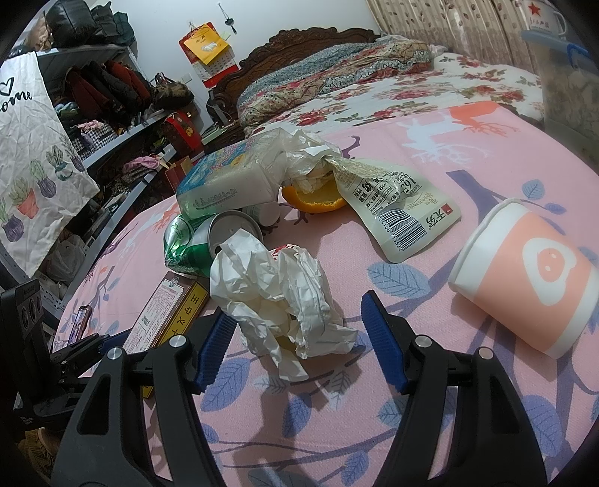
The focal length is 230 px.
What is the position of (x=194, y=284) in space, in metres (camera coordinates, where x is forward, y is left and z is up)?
(0.183, 0.090, -0.037)

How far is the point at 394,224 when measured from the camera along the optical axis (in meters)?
0.154

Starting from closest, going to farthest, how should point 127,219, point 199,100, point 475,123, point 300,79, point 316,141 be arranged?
point 316,141 < point 475,123 < point 127,219 < point 300,79 < point 199,100

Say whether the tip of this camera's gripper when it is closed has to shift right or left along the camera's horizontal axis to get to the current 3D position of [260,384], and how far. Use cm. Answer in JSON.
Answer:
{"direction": "left", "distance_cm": 2.5}

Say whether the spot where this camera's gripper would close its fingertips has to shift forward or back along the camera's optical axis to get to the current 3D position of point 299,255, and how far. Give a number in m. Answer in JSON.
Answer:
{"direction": "back", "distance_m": 0.019}

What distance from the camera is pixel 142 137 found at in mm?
1482

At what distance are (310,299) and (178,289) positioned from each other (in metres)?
0.145

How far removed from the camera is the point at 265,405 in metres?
0.113

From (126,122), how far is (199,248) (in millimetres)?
1850

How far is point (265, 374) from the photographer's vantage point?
129mm

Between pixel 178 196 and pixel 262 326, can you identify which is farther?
pixel 178 196

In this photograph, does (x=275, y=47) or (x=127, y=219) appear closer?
(x=127, y=219)

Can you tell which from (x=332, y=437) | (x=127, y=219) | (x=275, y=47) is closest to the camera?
(x=332, y=437)

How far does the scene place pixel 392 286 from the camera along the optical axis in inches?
5.48

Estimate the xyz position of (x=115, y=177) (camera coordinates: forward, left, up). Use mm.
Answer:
(1163, 1243, 433)

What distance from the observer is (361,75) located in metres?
1.074

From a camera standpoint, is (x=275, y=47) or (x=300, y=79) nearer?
(x=300, y=79)

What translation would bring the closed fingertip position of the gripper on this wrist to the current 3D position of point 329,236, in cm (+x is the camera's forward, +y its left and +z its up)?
(6.7, -2.5, 4.1)

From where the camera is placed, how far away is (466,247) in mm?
96

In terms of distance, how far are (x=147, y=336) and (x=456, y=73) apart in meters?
1.443

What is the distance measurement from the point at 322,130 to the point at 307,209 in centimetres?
55.9

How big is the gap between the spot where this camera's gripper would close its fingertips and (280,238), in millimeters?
100

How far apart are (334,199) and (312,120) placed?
74.4 cm

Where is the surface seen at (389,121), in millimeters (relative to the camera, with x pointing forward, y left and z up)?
(364, -169, 223)

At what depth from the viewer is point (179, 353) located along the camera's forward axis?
0.219 ft

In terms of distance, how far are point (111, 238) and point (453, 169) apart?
4.466ft

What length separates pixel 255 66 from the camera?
66.38 inches
